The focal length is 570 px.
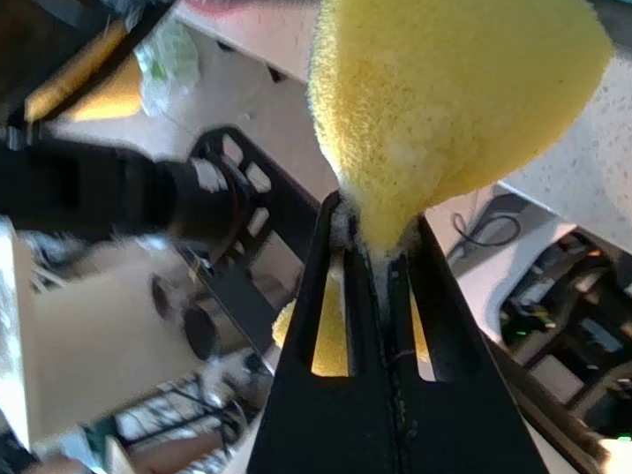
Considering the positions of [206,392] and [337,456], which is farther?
[206,392]

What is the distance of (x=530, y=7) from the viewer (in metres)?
0.097

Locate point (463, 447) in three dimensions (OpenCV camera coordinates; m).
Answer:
(0.019, 0.027, 0.072)

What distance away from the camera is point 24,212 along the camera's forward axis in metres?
0.406

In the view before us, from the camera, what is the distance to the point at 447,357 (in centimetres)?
9.2

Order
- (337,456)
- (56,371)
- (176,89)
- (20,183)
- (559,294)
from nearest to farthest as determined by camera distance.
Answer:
(337,456)
(20,183)
(559,294)
(56,371)
(176,89)

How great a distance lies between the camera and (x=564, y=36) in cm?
10.1

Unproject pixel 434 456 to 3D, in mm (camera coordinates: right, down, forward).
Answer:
(15, 28, 72)

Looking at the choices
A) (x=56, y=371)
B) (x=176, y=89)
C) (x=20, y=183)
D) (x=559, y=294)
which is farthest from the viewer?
(x=176, y=89)

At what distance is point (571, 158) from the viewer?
1.127 feet

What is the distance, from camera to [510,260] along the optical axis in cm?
110.4

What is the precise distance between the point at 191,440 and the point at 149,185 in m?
2.056

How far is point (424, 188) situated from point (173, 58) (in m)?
2.138

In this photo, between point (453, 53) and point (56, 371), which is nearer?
point (453, 53)

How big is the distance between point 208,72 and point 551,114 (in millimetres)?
2117

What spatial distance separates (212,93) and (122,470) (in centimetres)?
136.2

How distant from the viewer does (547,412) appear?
487 mm

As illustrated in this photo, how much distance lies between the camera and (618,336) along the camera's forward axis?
1.007m

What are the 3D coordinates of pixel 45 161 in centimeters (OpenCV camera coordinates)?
(-20.2, -5.6, 42.2)

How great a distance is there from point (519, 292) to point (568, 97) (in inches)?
42.20

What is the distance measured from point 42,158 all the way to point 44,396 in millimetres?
1504

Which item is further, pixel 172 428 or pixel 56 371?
pixel 172 428

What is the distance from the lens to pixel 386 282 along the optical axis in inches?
3.90
